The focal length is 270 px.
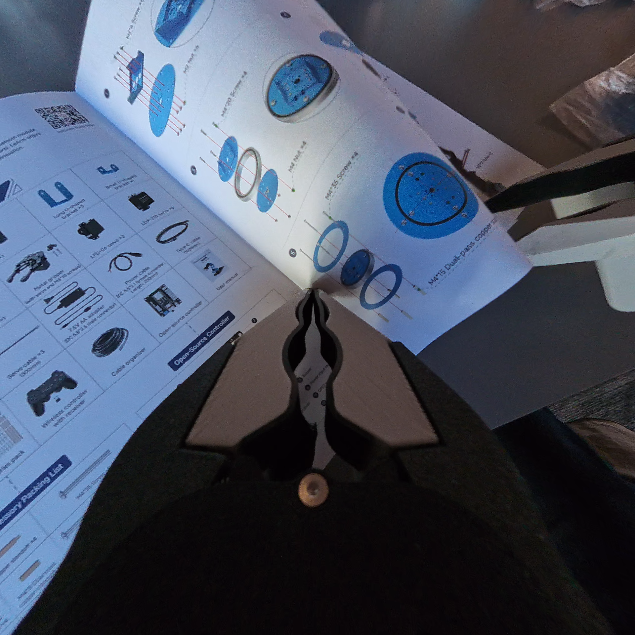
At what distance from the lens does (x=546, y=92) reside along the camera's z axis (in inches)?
9.64

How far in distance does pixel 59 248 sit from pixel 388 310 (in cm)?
18.4

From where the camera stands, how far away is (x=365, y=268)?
5.26 inches

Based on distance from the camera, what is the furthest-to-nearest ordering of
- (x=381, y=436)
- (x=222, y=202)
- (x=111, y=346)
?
(x=222, y=202) → (x=111, y=346) → (x=381, y=436)

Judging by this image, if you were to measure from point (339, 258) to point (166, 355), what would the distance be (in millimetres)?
102

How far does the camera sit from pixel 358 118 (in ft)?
0.415

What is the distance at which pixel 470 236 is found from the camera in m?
0.116

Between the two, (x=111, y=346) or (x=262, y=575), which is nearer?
(x=262, y=575)

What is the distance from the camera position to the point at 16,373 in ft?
0.410

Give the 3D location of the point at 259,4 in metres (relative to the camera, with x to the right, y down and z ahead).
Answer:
(-0.029, -0.157, 0.134)

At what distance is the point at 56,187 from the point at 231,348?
17.1cm

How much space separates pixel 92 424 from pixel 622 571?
0.366m

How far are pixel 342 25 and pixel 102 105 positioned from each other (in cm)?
22.7

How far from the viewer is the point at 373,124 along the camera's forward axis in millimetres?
126

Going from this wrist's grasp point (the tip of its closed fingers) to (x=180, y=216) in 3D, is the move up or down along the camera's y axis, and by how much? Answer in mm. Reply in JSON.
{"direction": "up", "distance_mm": 47}

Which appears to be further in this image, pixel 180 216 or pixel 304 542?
pixel 180 216

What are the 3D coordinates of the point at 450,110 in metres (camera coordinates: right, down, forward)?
(0.113, -0.174, 0.225)

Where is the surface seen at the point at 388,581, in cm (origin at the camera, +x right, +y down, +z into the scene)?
(1.1, 4.1, 4.1)

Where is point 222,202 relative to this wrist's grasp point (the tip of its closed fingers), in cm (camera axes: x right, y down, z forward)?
(-5.7, -5.4, 0.7)

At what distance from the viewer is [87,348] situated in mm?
132

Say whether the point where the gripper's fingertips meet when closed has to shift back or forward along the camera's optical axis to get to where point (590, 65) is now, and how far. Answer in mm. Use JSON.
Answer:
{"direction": "forward", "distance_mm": 113}

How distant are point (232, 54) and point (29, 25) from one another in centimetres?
22.1

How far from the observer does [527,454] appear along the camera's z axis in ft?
0.836

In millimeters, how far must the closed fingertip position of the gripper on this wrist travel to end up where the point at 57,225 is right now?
155

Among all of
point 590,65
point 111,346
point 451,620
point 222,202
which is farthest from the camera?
point 590,65

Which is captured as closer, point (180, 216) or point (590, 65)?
point (180, 216)

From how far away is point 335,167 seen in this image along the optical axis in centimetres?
13.2
